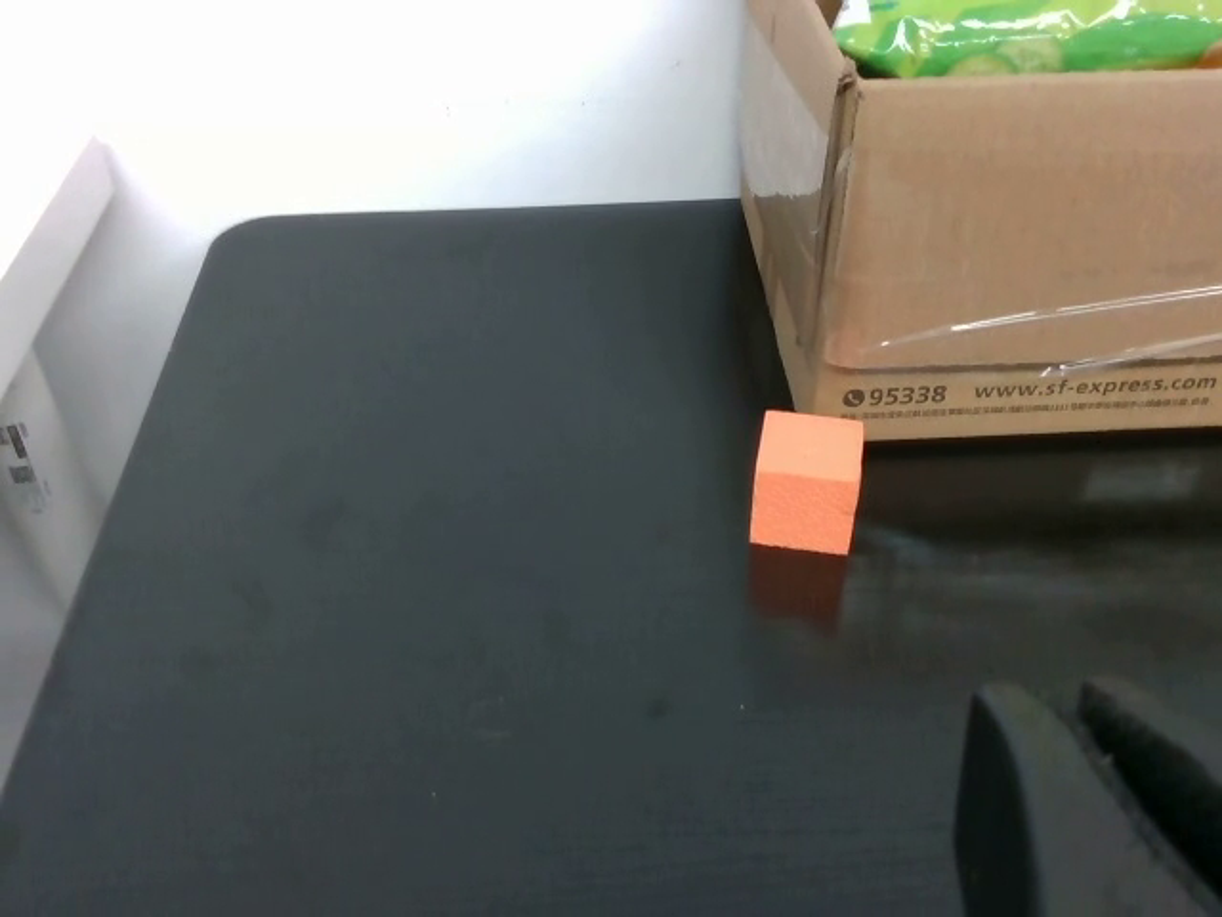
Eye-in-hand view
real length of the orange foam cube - 7.6 cm
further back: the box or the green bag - The green bag
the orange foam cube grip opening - 3.6 cm
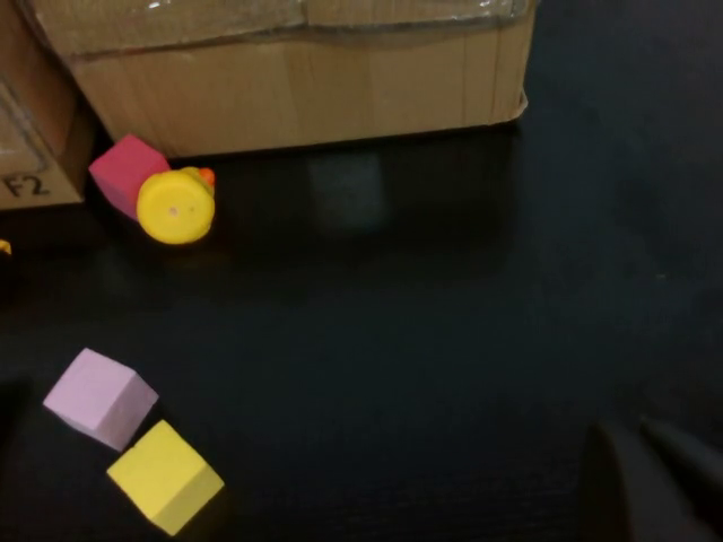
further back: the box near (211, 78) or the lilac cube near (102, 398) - The box
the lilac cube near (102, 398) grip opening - 4.8 cm
